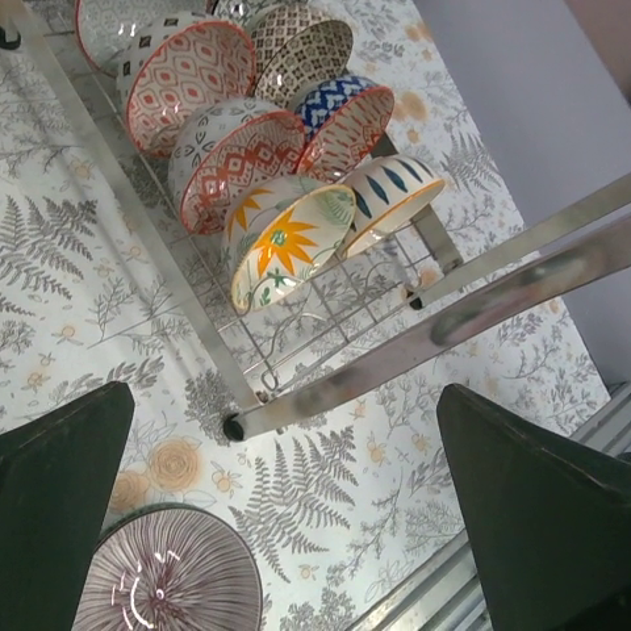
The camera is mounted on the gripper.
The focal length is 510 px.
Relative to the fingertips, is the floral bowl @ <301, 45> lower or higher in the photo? In the photo, the floral bowl @ <301, 45> appears higher than the fingertips.
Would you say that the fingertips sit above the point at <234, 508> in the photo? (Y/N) Y.
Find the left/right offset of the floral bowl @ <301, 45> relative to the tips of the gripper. Just about 1.1 centimetres to the right.
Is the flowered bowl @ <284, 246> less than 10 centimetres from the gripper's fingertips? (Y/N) N
